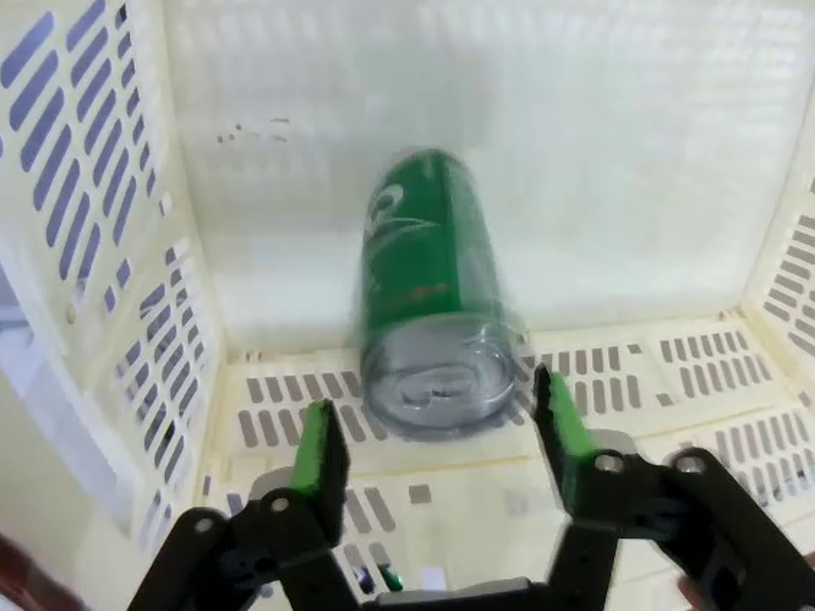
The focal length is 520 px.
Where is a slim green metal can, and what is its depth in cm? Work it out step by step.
Pixel: (424, 265)
Opposite edges: (361, 310), (496, 276)
Apparent span = √((496 - 361)² + (310 - 276)²) = 139 px
True span ≈ 4.5 cm
Depth = focal length × true span / apparent span = 520 × 4.5 / 139 = 16.8 cm
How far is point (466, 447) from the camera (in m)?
0.260
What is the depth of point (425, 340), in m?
0.145
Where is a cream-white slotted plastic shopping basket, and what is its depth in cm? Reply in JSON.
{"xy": [531, 106], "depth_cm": 24.2}
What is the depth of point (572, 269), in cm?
30.2
